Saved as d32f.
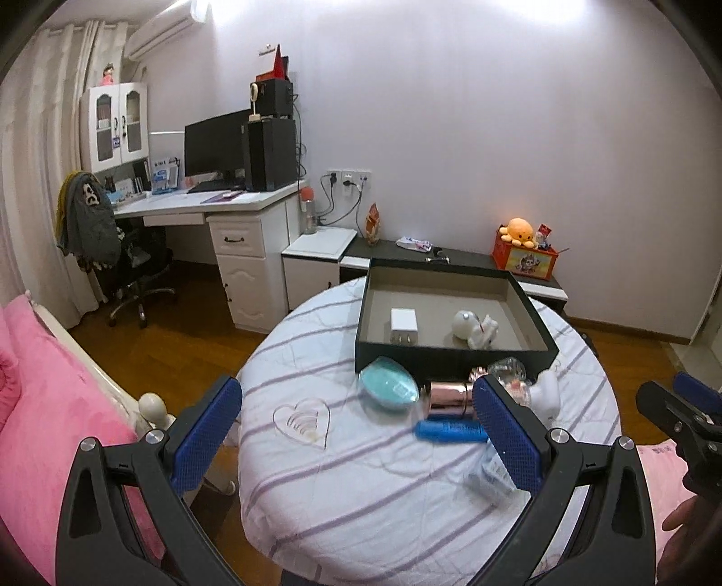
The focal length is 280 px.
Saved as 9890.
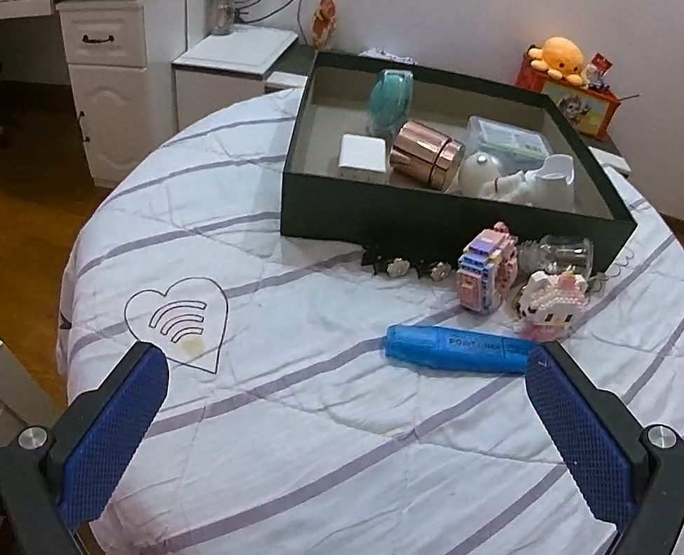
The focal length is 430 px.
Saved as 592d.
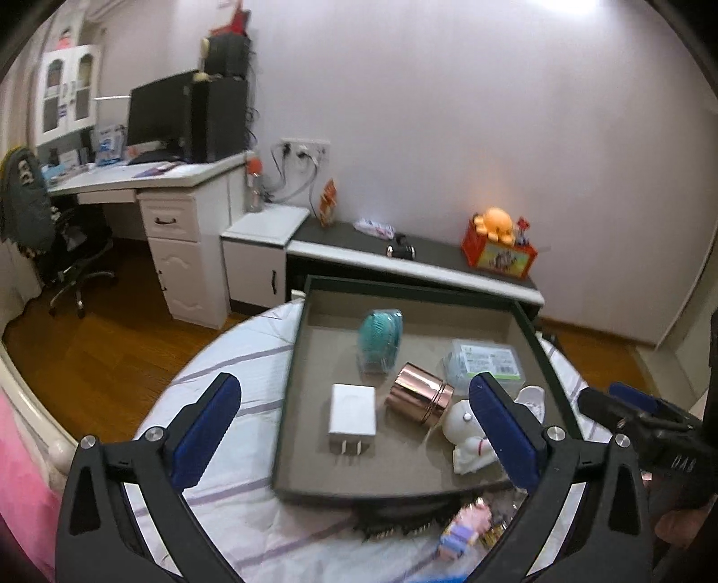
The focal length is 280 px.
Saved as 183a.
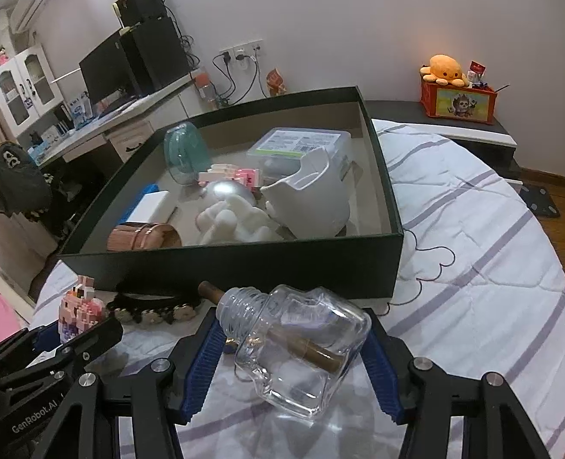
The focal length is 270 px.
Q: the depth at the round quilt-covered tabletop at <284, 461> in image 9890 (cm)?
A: Somewhere near 20.1 centimeters.
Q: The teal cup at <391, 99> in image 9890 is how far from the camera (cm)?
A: Close to 36.9 centimeters.
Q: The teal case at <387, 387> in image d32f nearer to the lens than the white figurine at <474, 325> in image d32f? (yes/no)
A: Yes
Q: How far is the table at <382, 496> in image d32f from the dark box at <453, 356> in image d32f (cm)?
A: 18.2 centimeters
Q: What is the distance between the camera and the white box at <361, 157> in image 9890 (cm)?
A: 34.4 centimeters or so.
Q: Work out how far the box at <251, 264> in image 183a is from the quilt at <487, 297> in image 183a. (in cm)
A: Looks like 14.6 centimeters.
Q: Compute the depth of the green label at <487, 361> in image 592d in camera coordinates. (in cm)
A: The depth is 27.3 centimeters.
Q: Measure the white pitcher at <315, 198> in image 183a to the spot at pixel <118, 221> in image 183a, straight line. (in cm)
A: Somewhere around 23.4 centimeters.
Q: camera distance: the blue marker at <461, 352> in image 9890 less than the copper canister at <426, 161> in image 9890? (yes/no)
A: Yes
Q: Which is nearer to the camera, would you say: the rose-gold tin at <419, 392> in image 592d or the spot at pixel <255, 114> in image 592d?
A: The rose-gold tin at <419, 392> in image 592d is nearer.
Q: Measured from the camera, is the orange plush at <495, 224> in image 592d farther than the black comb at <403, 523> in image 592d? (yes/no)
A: Yes
